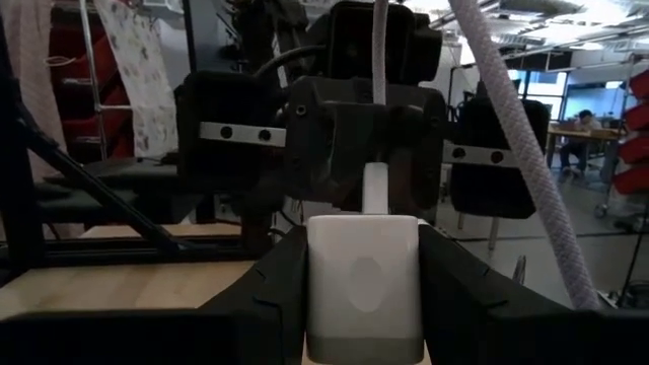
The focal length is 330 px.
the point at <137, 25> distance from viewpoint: 2.3m
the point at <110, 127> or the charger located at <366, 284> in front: the charger located at <366, 284>
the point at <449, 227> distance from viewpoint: 3.1m
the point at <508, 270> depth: 2.4m
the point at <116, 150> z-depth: 2.0m
